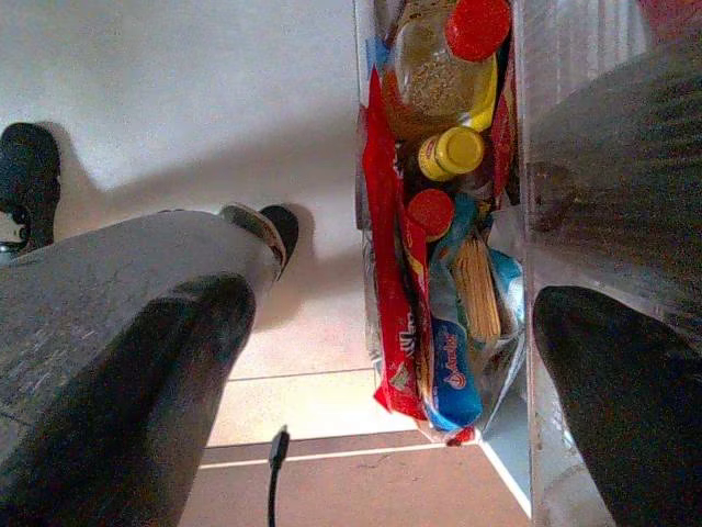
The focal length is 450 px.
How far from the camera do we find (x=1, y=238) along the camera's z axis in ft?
1.78

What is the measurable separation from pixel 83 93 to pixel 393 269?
48.1 cm

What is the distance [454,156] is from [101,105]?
0.48 meters

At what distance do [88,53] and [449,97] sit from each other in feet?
1.57

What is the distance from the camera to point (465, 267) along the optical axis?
393mm

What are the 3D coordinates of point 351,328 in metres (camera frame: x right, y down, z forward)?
(0.000, 0.106, 0.665)

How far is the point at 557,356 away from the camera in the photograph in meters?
0.09

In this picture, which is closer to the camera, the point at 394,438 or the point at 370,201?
the point at 370,201

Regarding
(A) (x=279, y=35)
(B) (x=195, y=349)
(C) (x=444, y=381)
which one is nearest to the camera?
(B) (x=195, y=349)

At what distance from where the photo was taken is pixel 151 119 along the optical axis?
0.59 m

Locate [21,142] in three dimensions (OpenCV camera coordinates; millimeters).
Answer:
(-435, -152, 583)

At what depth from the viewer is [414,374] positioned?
38.9 centimetres

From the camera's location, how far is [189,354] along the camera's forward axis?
0.07 m

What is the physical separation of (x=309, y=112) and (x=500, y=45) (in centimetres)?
30.3

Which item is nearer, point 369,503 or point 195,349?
point 195,349

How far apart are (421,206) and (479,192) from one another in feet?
0.23

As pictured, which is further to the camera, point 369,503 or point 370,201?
point 369,503

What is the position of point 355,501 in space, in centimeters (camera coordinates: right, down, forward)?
(0.6, 34.6, 63.1)

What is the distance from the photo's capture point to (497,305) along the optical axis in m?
0.38

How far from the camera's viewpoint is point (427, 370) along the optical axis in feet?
1.24

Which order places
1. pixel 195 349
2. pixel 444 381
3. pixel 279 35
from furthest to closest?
pixel 279 35
pixel 444 381
pixel 195 349

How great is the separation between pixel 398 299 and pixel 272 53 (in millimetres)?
379

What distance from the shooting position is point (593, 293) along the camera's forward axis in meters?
0.09
